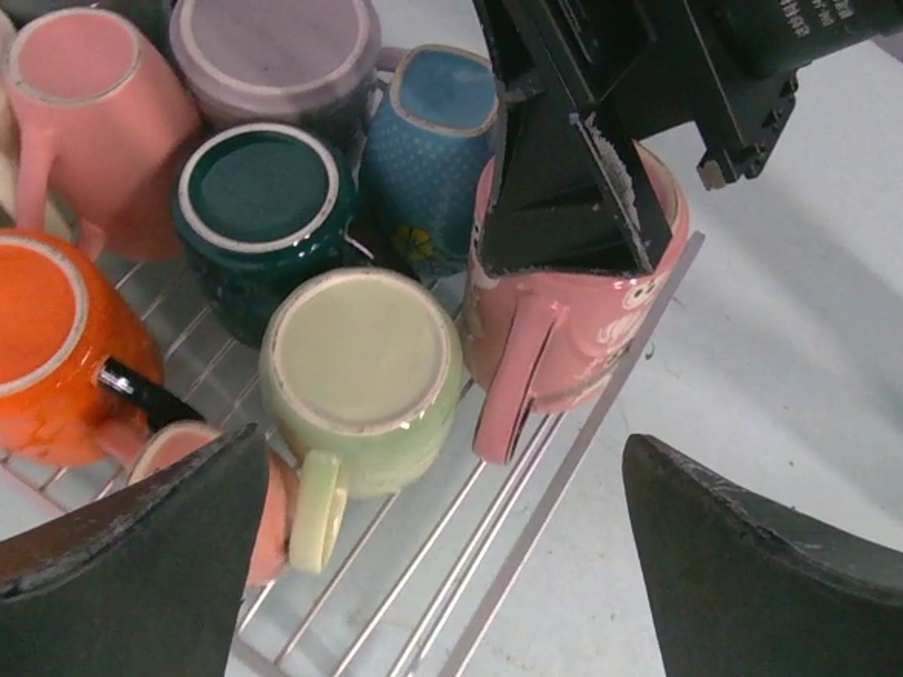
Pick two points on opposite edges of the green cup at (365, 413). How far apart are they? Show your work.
True size ≈ 7.2 cm
Opposite edges: (278, 428), (457, 398)
Apparent size = √((457 − 278)² + (428 − 398)²) = 181 px
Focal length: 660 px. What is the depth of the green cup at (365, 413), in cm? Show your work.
Distance = focal length × true size ÷ apparent size = 660 × 7.2 ÷ 181 = 26.3 cm
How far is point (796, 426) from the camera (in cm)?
41.6
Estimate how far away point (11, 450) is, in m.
0.29
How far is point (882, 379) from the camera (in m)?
0.43
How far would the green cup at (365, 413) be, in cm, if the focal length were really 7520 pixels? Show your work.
Distance = focal length × true size ÷ apparent size = 7520 × 7.2 ÷ 181 = 299.1 cm
